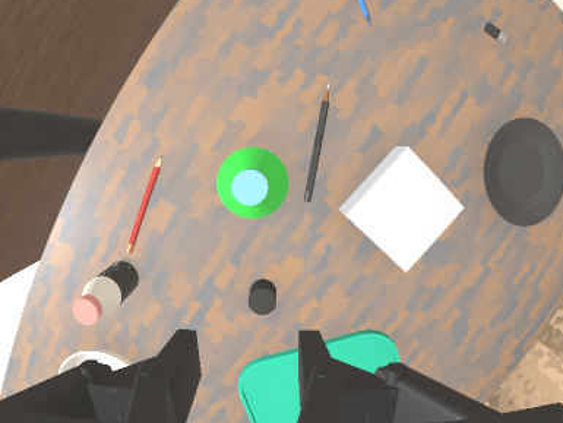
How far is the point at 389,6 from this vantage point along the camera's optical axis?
44.5 cm

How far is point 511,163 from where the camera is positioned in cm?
47.4

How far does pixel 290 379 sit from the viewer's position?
1.692 ft

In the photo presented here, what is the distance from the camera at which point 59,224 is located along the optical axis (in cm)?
47.7

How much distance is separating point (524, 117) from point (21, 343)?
0.81 metres

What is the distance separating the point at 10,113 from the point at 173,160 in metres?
0.29

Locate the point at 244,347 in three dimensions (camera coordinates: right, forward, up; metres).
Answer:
(-0.050, 0.510, -0.185)

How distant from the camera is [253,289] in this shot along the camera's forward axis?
469 mm

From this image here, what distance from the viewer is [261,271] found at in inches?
19.44

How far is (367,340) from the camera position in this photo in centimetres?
50.9

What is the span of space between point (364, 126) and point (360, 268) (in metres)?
0.18

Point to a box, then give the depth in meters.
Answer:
(402,207), 0.434 meters

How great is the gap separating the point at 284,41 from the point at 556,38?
1.338 ft

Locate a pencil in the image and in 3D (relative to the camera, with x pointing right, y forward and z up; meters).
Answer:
(316,147), at (0.042, 0.463, 0.077)

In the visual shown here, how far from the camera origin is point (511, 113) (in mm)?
468

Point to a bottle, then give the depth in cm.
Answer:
[252, 182], 32.3 cm

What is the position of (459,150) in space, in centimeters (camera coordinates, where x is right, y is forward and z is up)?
(23.2, 47.5, 8.5)

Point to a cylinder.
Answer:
(262, 297)
